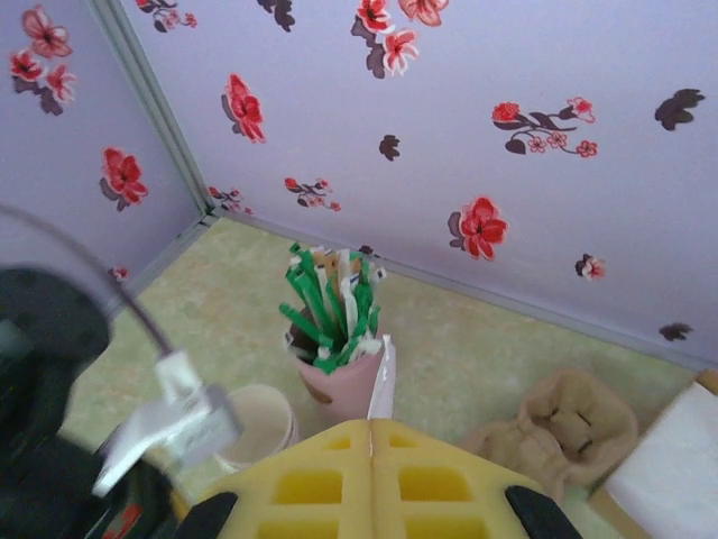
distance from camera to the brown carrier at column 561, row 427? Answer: ~49.6cm
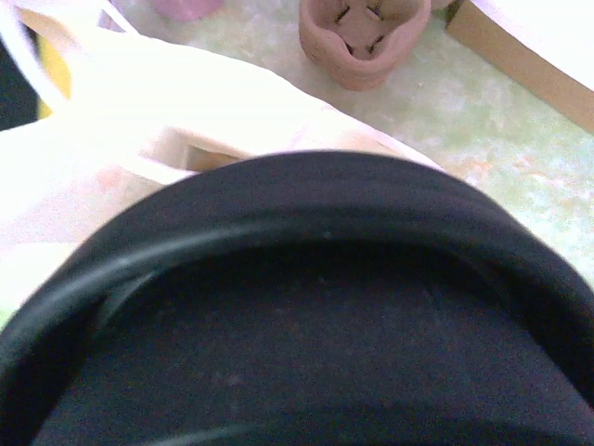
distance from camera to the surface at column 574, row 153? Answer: ~39.4cm
